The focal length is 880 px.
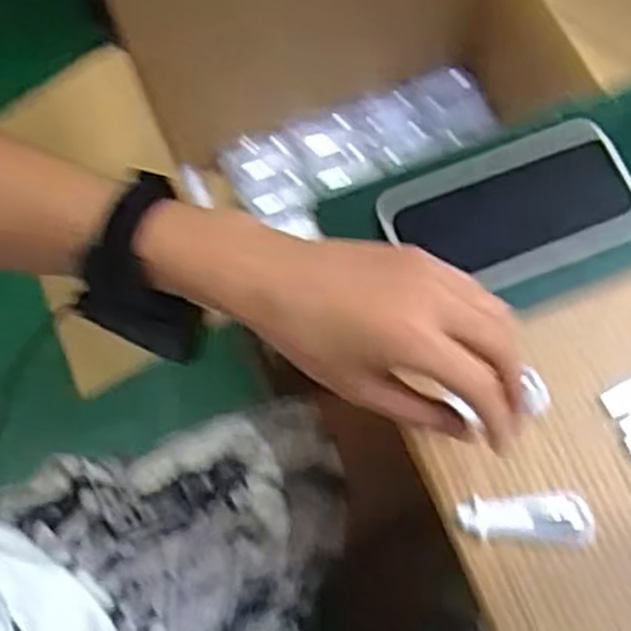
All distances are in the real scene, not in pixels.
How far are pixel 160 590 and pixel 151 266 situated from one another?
0.294 metres

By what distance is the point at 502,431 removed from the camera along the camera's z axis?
1.420 feet

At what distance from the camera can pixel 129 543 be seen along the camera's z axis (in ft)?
2.087

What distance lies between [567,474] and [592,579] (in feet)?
0.210

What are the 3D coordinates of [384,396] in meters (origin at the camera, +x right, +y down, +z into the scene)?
(0.035, 0.041, 0.429)

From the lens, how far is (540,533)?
508 mm

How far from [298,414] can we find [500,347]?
0.967 ft

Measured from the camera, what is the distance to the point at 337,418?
2.405 ft

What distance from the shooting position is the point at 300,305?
42.7cm

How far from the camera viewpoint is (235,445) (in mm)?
682

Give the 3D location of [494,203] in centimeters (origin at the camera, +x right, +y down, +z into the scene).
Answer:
(12.1, -7.4, 59.2)

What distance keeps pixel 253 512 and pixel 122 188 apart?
29.6cm

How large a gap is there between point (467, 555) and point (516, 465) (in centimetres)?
6.3

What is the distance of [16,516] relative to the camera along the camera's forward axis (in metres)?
0.657

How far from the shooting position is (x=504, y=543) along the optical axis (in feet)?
1.664

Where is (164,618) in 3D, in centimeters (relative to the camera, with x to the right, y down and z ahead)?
(-10.8, 21.9, 62.9)

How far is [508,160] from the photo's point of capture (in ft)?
1.982
